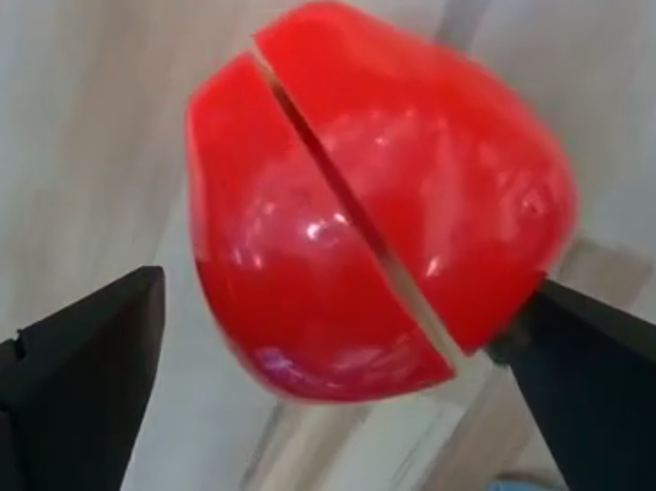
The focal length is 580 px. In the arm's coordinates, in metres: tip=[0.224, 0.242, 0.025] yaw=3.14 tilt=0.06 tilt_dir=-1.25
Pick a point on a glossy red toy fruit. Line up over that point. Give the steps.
Glossy red toy fruit: at (374, 204)
Going straight down, the gripper lands at: (334, 292)
Gap right in the image ≈ 0.003 m
Gap up in the image ≈ 0.027 m
Image right, in the arm's axes = (cos(yaw), sin(yaw)) = (cos(3.14), sin(3.14)) = (-1.000, 0.002)
Image up, in the arm's axes = (-sin(yaw), cos(yaw)) = (-0.002, -1.000)
Move = gap right × image right + gap up × image up = 0.003 × (-1.000, 0.002) + 0.027 × (-0.002, -1.000) = (-0.003, -0.027) m
Goal = tip + move = (0.224, 0.242) + (-0.003, -0.027) = (0.221, 0.215) m
Distance to move = √((-0.003)² + (-0.027)²) = 0.027 m
Lined up already (within 0.02 m)? 0.027 ≥ 0.02, so no
